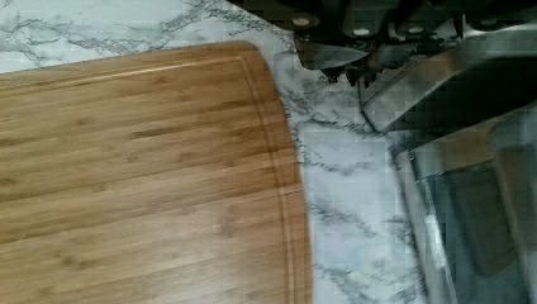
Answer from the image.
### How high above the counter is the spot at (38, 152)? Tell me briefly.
Its height is 1.9 cm.

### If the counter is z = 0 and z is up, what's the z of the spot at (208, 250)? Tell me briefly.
Its height is 1.9 cm.

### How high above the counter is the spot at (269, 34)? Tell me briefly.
It's 0.0 cm up.

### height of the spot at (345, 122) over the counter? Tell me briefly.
It's 0.0 cm up.

